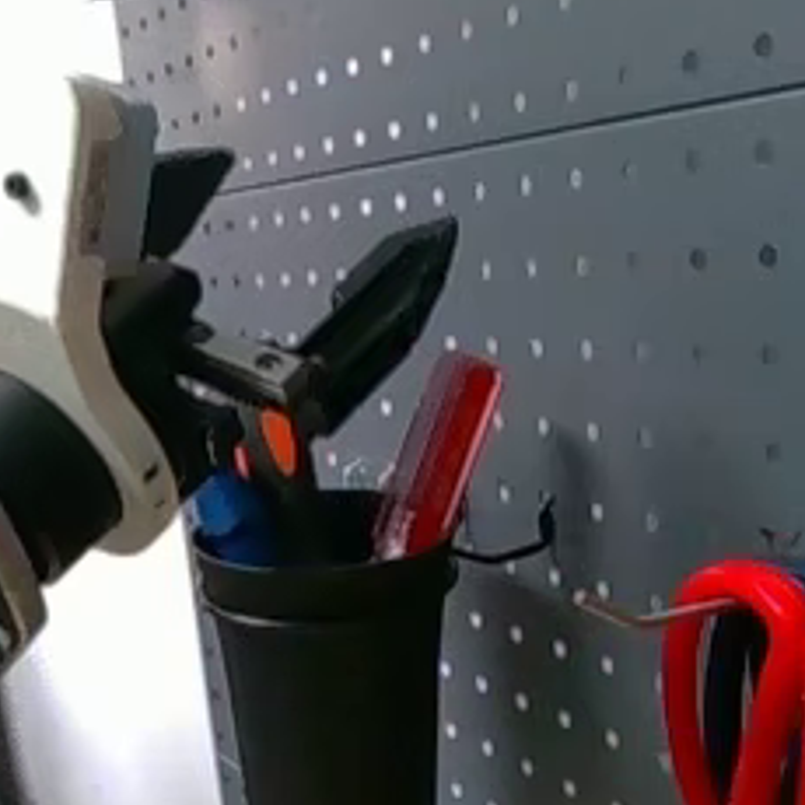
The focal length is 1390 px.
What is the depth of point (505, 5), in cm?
40.0
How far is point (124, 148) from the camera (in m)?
0.287
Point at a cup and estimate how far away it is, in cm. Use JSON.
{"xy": [334, 701], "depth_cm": 41.4}
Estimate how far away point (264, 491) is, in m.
0.425
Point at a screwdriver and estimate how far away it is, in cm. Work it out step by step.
Position in the image: (432, 463)
Endpoints: (400, 559), (476, 356)
Size in the image = sqrt((476 - 400)^2 + (559 - 356)^2) = 217 px
Physical size ≈ 6.5 cm
Distance = focal length * physical size / size in the image = 1390 * 6.5 / 217 = 41.6 cm
